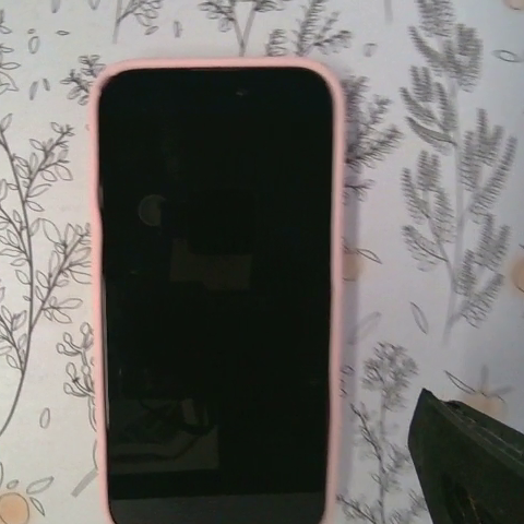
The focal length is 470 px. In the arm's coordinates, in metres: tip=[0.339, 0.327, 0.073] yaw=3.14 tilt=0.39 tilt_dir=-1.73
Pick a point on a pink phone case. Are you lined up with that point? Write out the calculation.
Pink phone case: pixel (277, 60)
Where the gripper would land: (197, 360)
Error right in the image ≈ 0.025 m
Error up in the image ≈ 0.091 m
Image right, in the arm's axes = (cos(yaw), sin(yaw)) = (cos(3.14), sin(3.14)) = (-1.000, 0.002)
Image up, in the arm's axes = (-sin(yaw), cos(yaw)) = (-0.002, -1.000)
Move = error right × image right + error up × image up = 0.025 × (-1.000, 0.002) + 0.091 × (-0.002, -1.000) = (-0.025, -0.091) m
Goal = tip + move = (0.339, 0.327) + (-0.025, -0.091) = (0.314, 0.236) m
Distance to move = √((-0.025)² + (-0.091)²) = 0.094 m
Lined up (within 0.02 m)? 0.094 ≥ 0.02, so no
